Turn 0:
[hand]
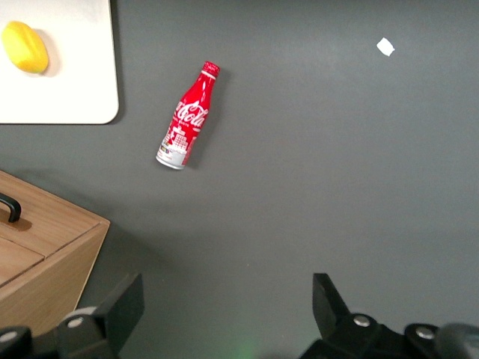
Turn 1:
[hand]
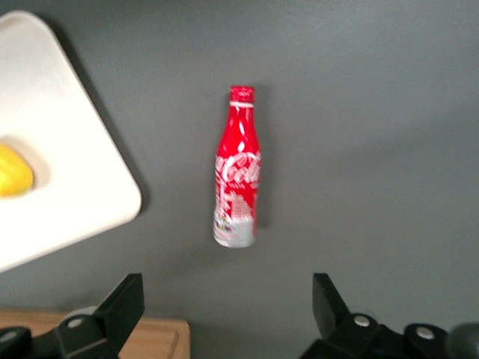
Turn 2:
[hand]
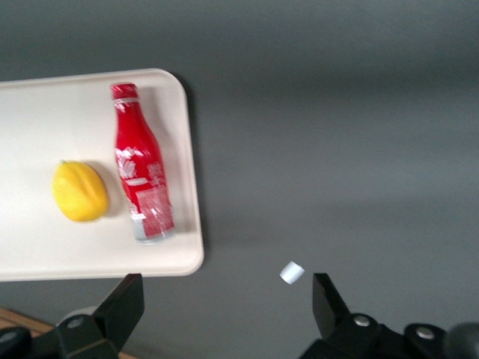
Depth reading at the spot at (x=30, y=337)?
95 mm.

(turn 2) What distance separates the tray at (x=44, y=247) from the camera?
About 405 mm from the camera.

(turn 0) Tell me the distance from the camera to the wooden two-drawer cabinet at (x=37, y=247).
It's roughly 412 mm from the lens.

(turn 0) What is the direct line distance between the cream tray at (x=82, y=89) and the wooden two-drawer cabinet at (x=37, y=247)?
It's about 281 mm.

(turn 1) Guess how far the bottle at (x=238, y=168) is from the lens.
The camera is 322 mm from the bottle at (x=238, y=168).

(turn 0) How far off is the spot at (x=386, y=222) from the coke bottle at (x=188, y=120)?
roughly 421 mm

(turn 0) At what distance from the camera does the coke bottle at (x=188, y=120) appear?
I'd say 478 mm.

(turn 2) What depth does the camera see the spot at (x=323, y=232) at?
Around 380 mm.

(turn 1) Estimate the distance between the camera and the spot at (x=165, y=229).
Roughly 400 mm.

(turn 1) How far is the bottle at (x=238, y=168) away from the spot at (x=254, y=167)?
My estimate is 18 mm.

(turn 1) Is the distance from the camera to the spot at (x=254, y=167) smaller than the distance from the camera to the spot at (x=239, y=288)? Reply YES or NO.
YES

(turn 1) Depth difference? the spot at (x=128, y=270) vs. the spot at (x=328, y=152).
The gap is 56 mm.

